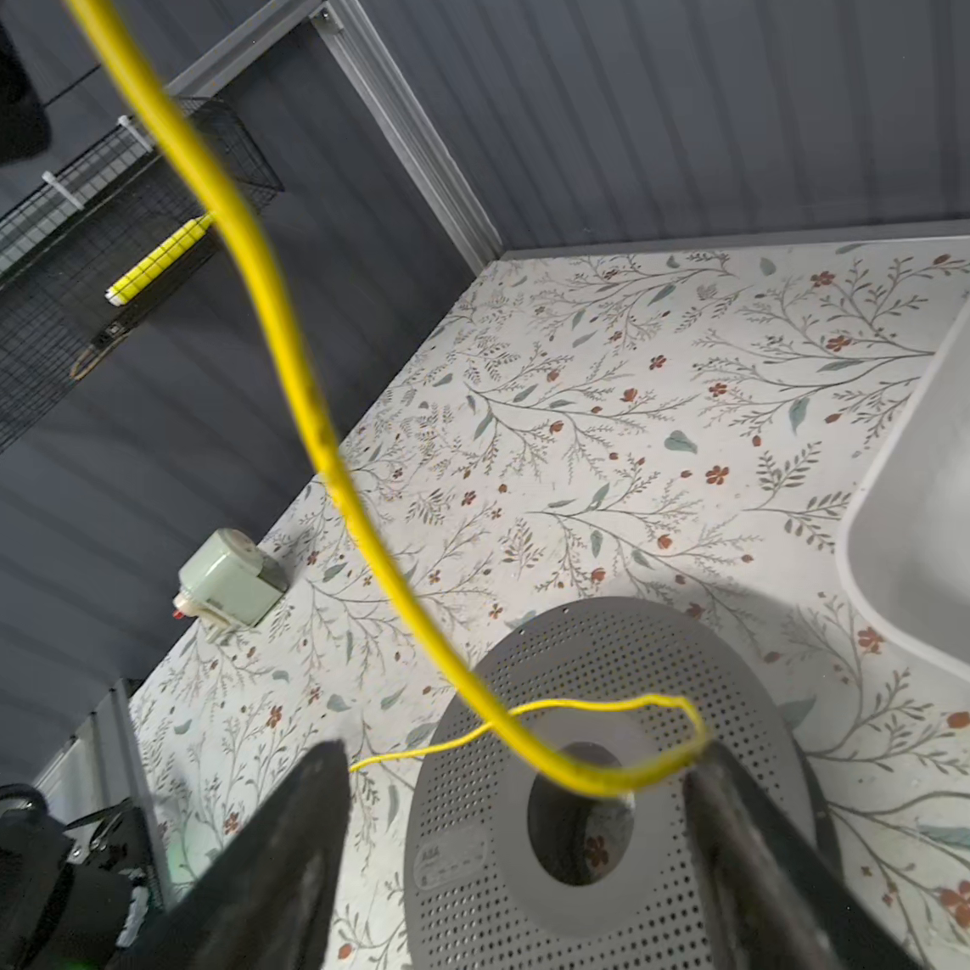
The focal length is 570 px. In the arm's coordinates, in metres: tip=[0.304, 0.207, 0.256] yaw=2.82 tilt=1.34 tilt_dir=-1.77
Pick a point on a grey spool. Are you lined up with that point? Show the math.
Grey spool: pixel (749, 684)
Spot straight below the gripper: below the picture
Error right in the picture ≈ 0.024 m
Error up in the picture ≈ 0.087 m
Picture right, in the arm's axes = (cos(yaw), sin(yaw)) = (cos(2.82), sin(2.82)) = (-0.949, 0.316)
Picture up, in the arm's axes = (-sin(yaw), cos(yaw)) = (-0.316, -0.949)
Move = error right · picture right + error up · picture up = 0.024 · (-0.949, 0.316) + 0.087 · (-0.316, -0.949) = (-0.050, -0.075) m
Goal = tip + move = (0.304, 0.207) + (-0.050, -0.075) = (0.254, 0.132) m
Length of the move = √((-0.050)² + (-0.075)²) = 0.090 m
Lined up (within 0.02 m)? 0.090 ≥ 0.02, so no
